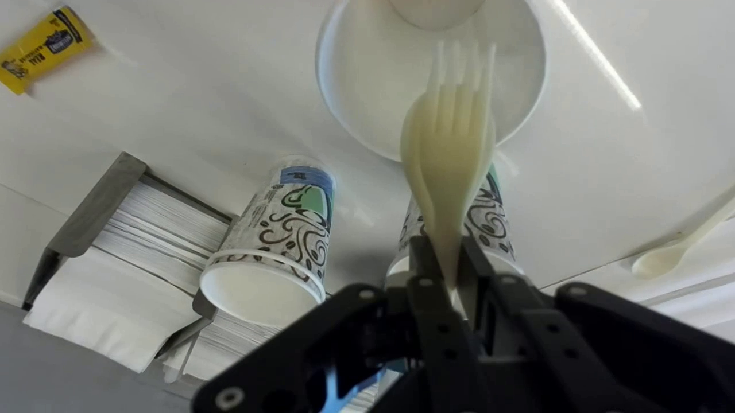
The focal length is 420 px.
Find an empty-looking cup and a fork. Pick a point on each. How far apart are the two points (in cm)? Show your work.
Empty-looking cup: pixel (261, 283), depth ≈ 29.1 cm
Fork: pixel (448, 135), depth ≈ 17.6 cm
Offset in the image plane ≈ 13.5 cm
Depth offset = 29.1 - 17.6 = 11.5 cm
Distance = sqrt(offset in the image plane^2 + depth offset^2) = sqrt(13.5^2 + 11.5^2) = 17.7 cm
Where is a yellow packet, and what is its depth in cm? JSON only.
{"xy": [57, 39], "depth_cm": 29.7}
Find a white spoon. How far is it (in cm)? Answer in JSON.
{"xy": [659, 260], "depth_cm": 38.2}
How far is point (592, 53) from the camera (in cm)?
25.9
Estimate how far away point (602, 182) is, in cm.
33.4
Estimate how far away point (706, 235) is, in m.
0.35
